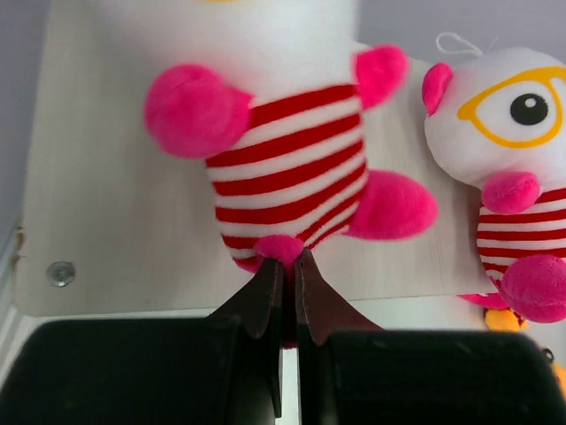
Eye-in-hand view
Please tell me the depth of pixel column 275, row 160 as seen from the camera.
5.6 in
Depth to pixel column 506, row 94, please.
8.5 in
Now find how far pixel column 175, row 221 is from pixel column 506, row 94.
8.5 in
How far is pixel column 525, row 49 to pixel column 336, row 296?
9.7 in
